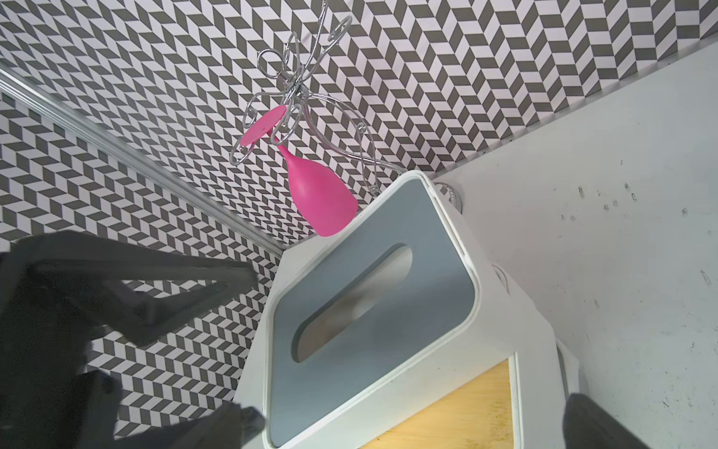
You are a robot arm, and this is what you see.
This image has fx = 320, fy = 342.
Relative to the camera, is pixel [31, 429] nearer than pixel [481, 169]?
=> Yes.
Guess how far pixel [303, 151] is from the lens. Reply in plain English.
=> The depth is 70.8 cm.
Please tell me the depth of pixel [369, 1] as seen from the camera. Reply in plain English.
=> Looks like 47.1 cm.
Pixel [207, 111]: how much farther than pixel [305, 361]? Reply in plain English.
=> 44.5 cm.
